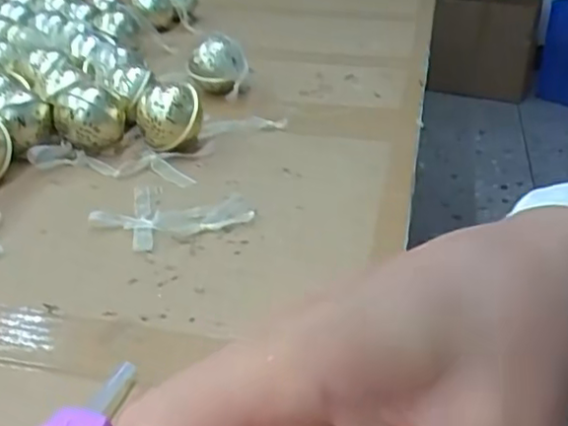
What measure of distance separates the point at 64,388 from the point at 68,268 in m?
0.104

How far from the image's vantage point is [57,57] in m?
0.643

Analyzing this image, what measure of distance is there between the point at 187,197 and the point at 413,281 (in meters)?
0.369

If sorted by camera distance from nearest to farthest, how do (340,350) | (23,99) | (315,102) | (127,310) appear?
(340,350)
(127,310)
(23,99)
(315,102)

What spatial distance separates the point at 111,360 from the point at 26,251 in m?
0.125

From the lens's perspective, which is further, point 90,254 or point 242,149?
point 242,149

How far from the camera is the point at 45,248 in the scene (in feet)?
1.421

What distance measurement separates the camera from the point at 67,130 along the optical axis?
548 mm

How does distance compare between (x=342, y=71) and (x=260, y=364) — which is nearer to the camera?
(x=260, y=364)

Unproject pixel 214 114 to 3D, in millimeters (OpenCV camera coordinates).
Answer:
(-68, -97, 652)

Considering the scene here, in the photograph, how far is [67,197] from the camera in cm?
49.9

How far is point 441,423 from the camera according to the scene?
0.131 m

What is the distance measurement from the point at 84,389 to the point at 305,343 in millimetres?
229

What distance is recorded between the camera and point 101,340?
1.179 feet

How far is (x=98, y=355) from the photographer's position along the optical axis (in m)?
0.349

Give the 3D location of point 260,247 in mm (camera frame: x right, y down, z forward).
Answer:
(-15, 23, 441)

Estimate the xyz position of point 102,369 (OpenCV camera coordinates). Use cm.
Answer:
(-9.3, 8.0, 34.1)

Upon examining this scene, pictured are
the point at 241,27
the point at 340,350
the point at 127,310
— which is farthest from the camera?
the point at 241,27

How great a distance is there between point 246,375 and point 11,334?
27.2 cm

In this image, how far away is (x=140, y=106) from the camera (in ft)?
1.849

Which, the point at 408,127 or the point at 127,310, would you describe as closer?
the point at 127,310

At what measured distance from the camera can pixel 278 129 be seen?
0.602 meters

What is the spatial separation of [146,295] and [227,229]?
0.275ft
